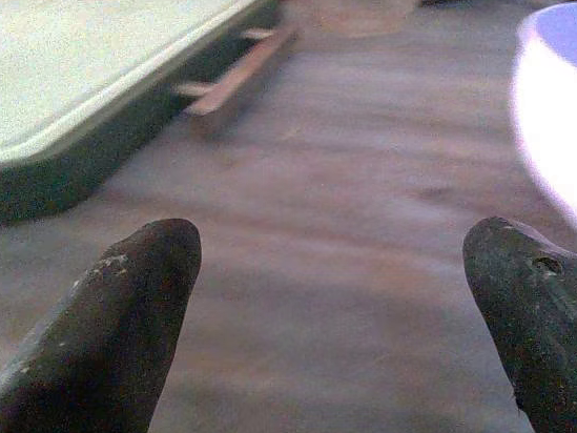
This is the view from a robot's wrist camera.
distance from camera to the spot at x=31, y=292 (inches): 5
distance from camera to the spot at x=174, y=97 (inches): 8
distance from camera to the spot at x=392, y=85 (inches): 10
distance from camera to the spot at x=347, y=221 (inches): 6
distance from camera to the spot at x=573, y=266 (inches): 3
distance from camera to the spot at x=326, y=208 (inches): 6
